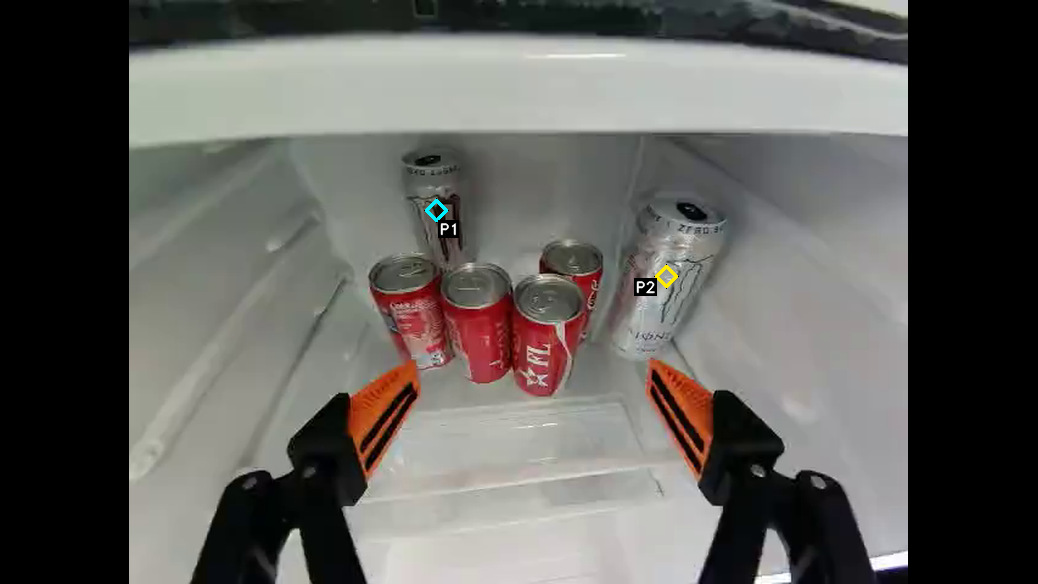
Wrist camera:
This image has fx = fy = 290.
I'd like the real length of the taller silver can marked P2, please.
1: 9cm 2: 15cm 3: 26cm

2

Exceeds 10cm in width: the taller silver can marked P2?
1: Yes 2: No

2

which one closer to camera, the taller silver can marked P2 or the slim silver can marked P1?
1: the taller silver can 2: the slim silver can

1

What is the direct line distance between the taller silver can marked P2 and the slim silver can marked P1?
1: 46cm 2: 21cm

2

